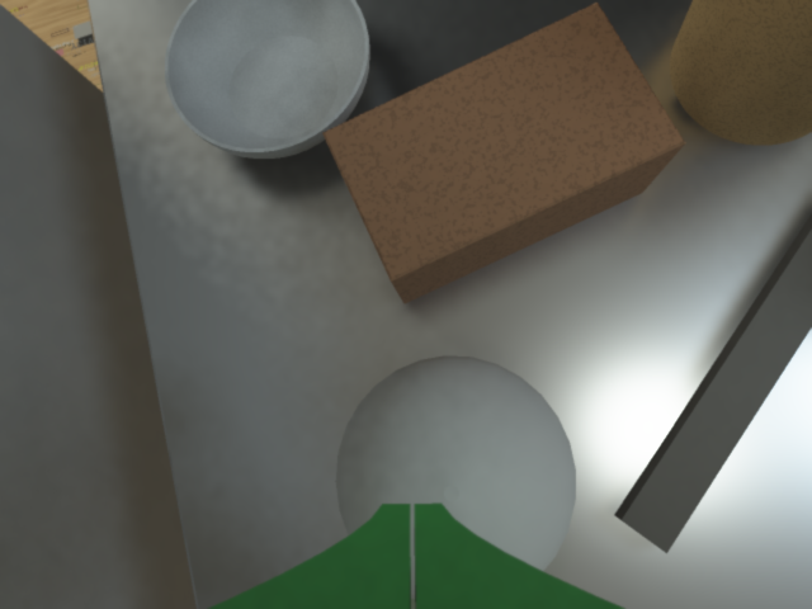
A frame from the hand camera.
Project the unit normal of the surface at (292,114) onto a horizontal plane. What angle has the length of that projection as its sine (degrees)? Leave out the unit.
0
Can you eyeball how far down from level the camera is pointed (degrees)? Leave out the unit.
78
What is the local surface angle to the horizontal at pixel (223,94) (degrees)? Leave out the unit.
29
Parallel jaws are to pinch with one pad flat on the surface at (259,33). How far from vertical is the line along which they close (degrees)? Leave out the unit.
32
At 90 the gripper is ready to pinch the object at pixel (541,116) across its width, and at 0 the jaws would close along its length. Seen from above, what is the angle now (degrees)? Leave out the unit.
24
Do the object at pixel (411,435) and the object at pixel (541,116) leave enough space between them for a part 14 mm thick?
Yes.
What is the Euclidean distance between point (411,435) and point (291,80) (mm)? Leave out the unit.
168
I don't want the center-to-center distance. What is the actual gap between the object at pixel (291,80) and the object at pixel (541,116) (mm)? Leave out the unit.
11
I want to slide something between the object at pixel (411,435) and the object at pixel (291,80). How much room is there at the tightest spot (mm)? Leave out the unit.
94
